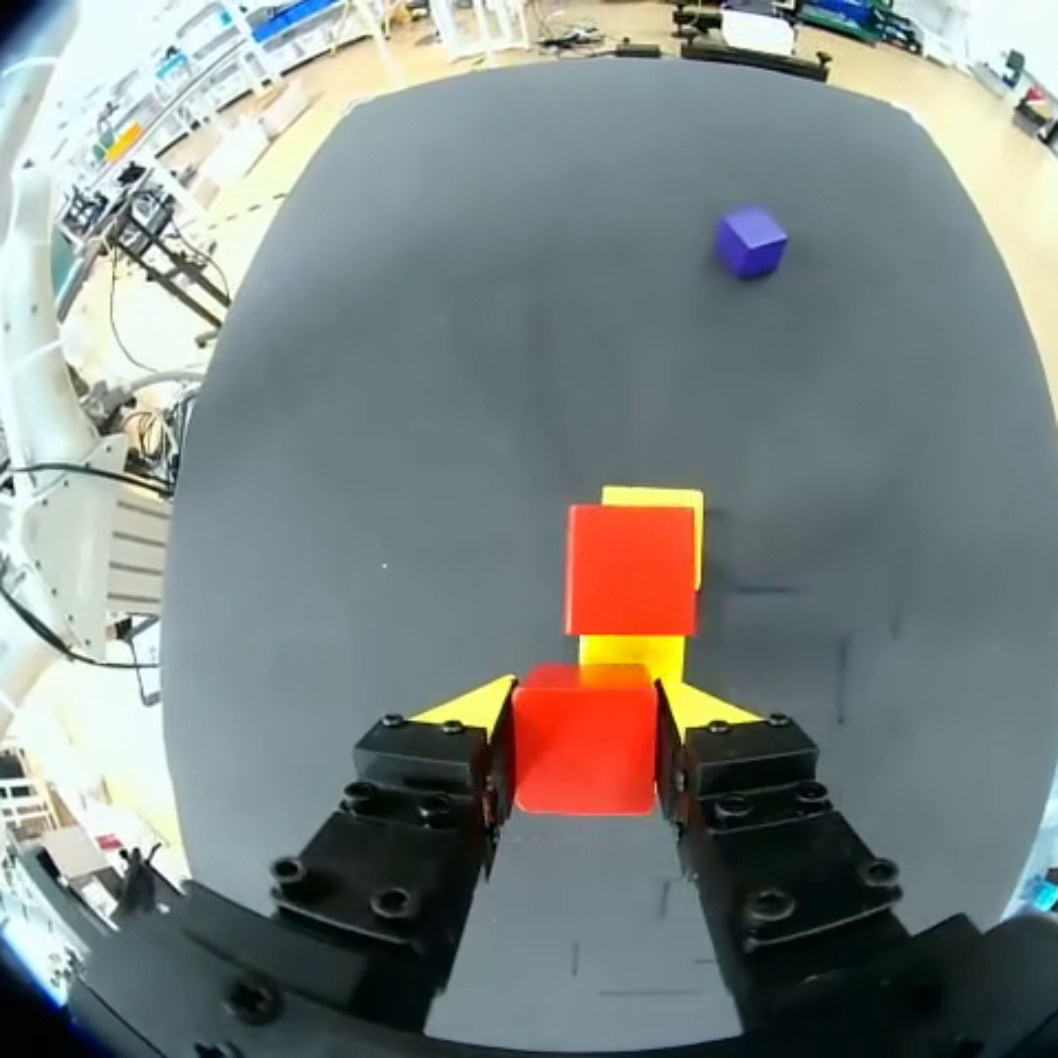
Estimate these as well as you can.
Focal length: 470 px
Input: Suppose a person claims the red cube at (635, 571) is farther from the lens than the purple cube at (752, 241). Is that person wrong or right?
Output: Wrong.
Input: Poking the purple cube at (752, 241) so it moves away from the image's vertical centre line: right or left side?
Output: Left.
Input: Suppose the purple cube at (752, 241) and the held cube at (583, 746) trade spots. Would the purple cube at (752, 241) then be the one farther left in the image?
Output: Yes.
